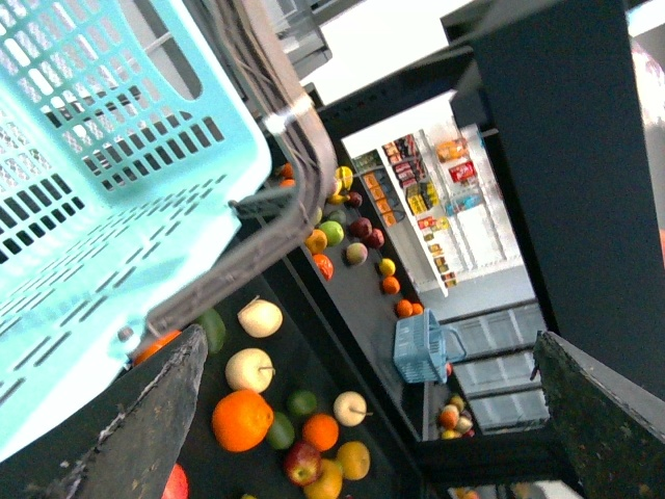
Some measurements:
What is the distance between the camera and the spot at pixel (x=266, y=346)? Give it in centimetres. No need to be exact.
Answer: That's 90 centimetres.
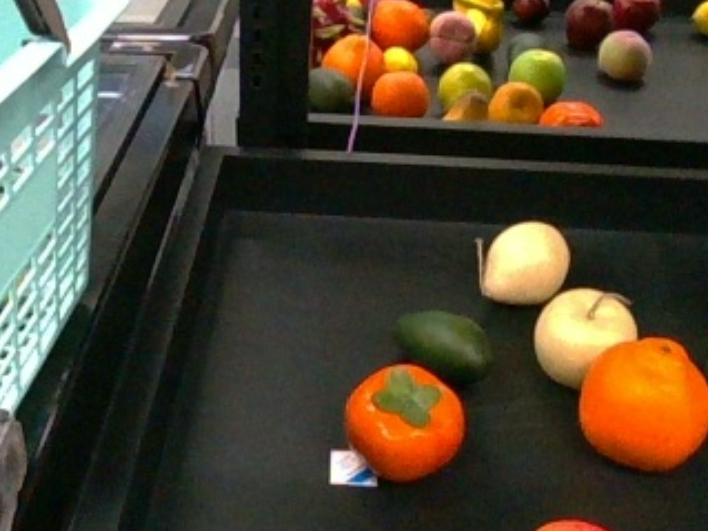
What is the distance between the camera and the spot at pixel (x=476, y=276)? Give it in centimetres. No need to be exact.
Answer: That's 91 centimetres.
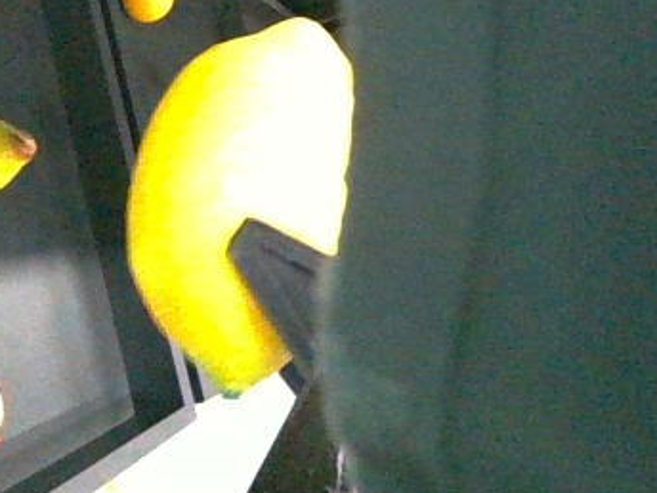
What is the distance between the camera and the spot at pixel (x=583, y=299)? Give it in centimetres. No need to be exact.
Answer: That's 6 centimetres.
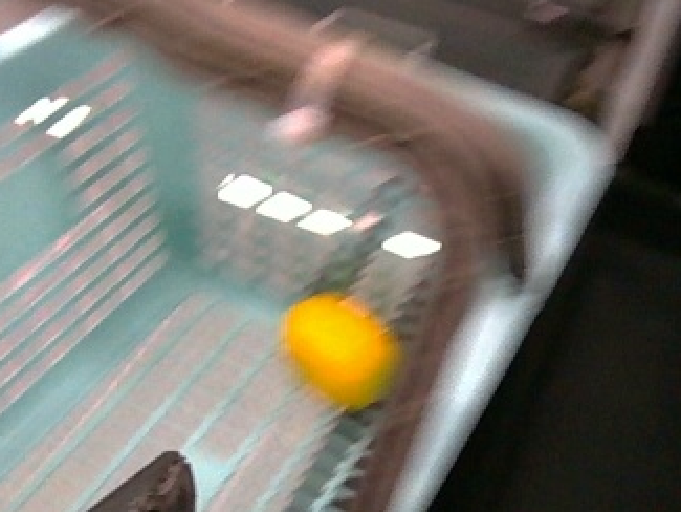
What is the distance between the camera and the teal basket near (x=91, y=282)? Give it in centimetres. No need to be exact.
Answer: That's 50 centimetres.
